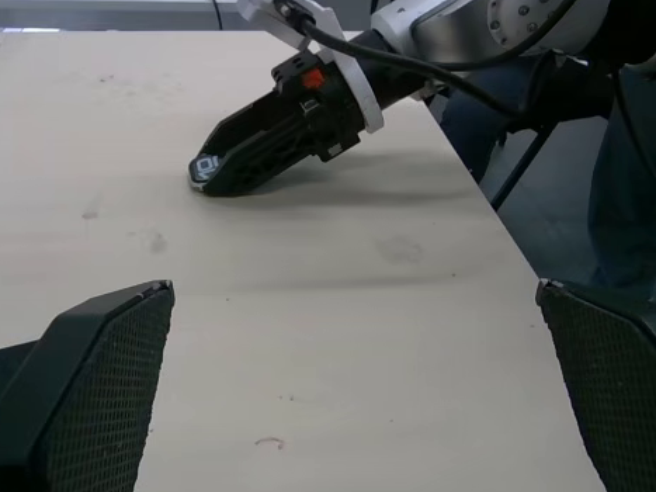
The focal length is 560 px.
range to the point at (55, 347) (millimeters)	70
the point at (93, 409) ↔ the point at (493, 297) distance (millimeters)	245
deeper of the point at (93, 409) and the point at (301, 422)	point at (301, 422)
depth reading for the point at (129, 467) (millimeters)	81
